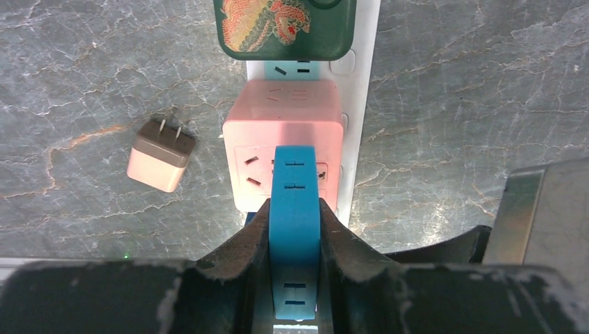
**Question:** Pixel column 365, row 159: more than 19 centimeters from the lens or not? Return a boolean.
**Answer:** true

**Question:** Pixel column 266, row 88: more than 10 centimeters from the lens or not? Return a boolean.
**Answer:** true

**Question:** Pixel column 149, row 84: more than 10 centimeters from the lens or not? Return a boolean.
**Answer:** true

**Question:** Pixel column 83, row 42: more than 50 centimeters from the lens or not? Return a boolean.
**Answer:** false

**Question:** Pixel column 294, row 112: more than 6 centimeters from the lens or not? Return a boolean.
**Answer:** true

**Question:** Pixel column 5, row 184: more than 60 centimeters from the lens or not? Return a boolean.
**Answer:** false

